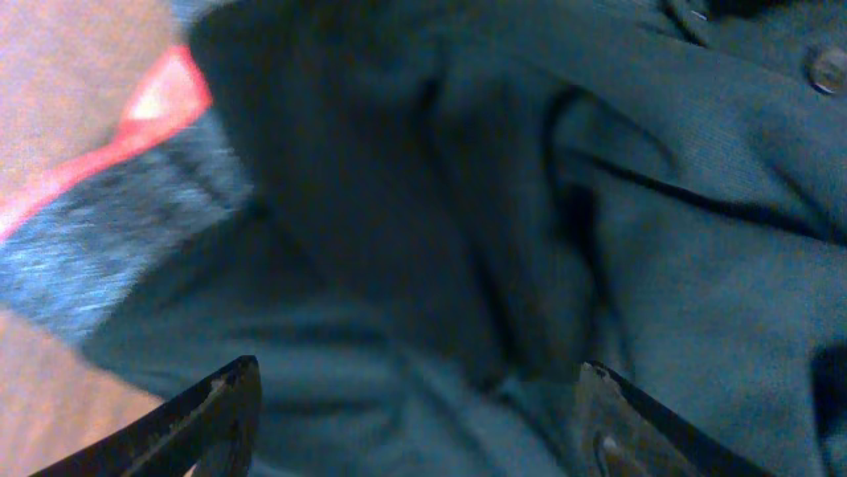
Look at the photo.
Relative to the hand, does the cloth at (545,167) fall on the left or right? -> right
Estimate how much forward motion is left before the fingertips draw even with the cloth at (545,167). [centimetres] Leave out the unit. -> 5.9
